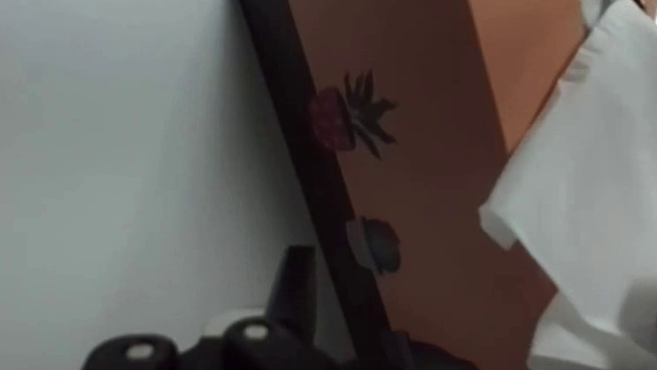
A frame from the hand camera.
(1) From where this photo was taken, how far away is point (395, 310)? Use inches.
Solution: Point (395, 310) sits about 9.9 inches away.
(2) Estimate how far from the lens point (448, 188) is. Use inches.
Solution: Somewhere near 7.9 inches.
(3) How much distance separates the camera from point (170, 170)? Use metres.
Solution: 0.254 metres or so.
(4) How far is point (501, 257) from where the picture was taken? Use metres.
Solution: It's 0.192 metres away.
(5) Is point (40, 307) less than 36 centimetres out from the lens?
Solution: Yes
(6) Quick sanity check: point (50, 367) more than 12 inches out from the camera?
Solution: No
